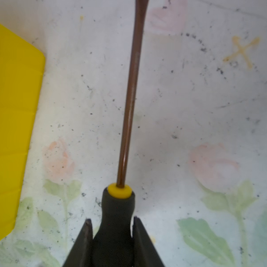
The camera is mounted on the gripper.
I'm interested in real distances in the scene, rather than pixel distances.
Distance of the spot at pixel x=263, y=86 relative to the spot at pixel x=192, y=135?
5.9 centimeters
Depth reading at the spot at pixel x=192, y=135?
13.9 centimeters
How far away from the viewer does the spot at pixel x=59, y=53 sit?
15.4 centimeters
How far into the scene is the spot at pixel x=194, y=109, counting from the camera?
13.7 centimeters
